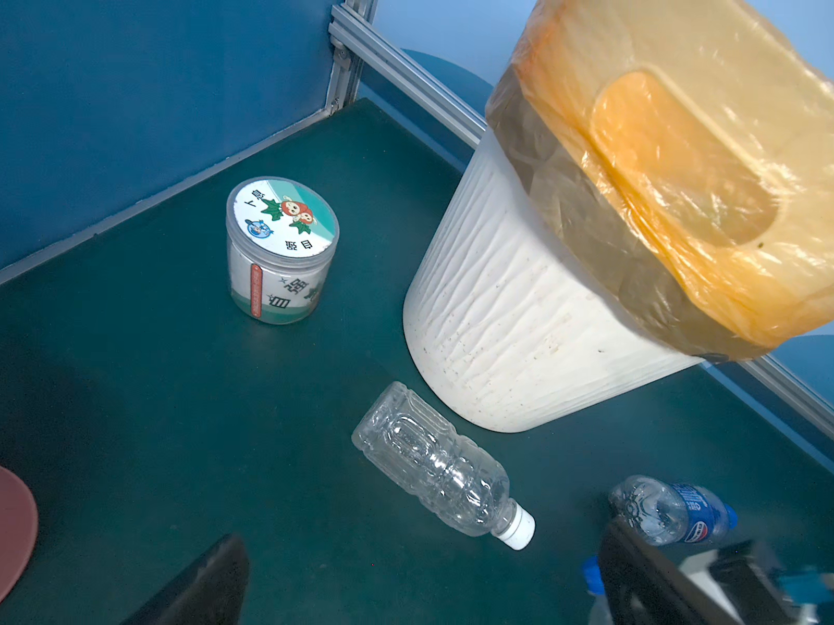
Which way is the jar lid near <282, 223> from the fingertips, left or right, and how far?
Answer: My estimate is 10.1 cm left.
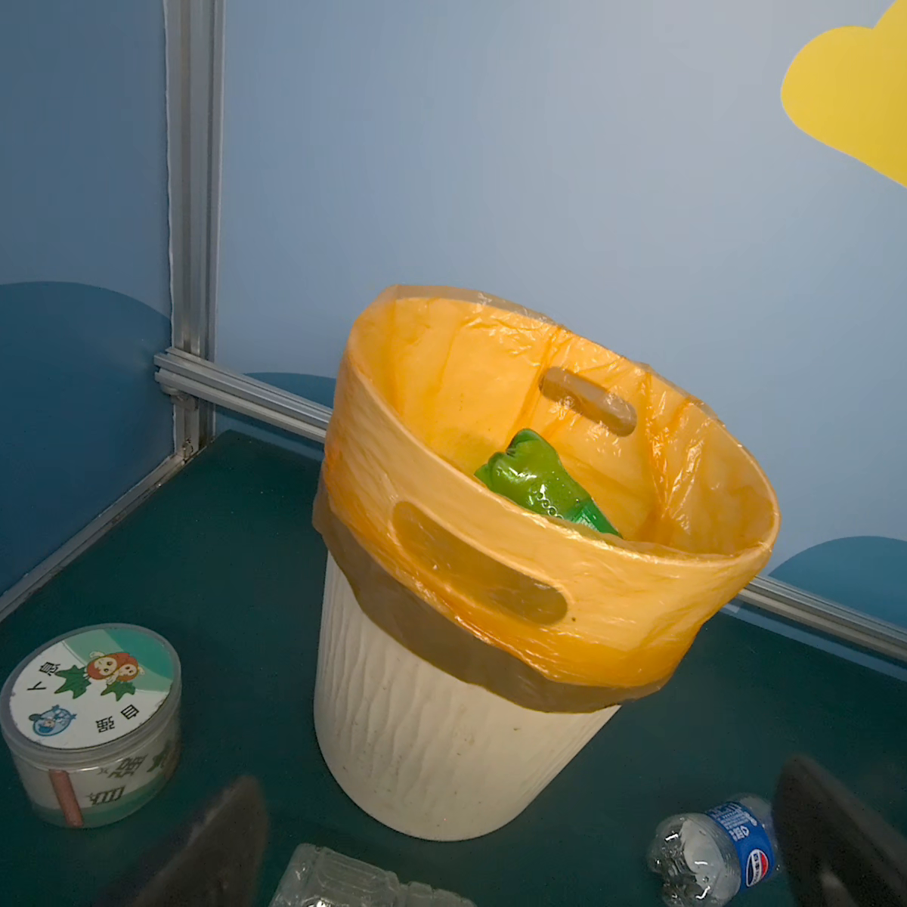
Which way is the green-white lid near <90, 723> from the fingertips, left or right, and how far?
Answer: My estimate is 22.6 cm left.
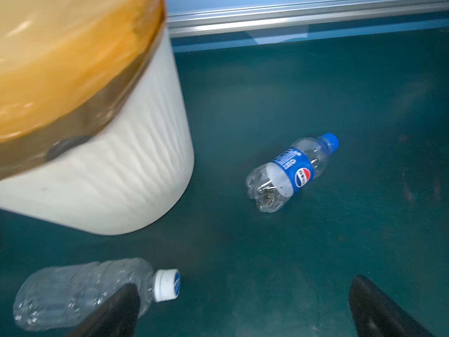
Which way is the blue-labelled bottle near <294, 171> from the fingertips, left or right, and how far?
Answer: My estimate is 7.1 cm right.
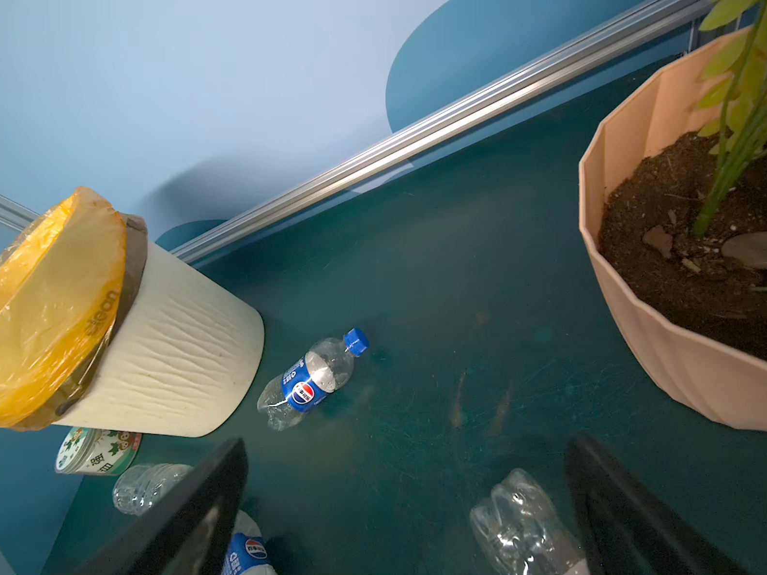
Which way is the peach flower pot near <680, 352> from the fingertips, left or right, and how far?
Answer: My estimate is 13.4 cm right.
